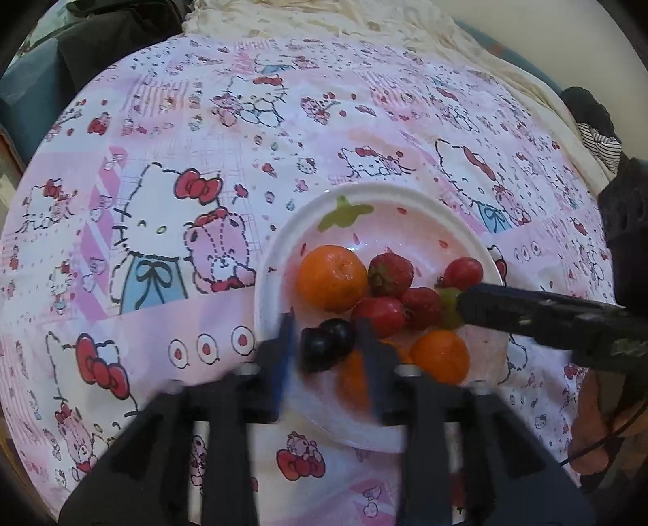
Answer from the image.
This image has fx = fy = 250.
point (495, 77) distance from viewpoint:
542 mm.
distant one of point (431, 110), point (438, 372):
Point (431, 110).
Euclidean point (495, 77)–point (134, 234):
1047 mm.
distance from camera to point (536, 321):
85 mm.
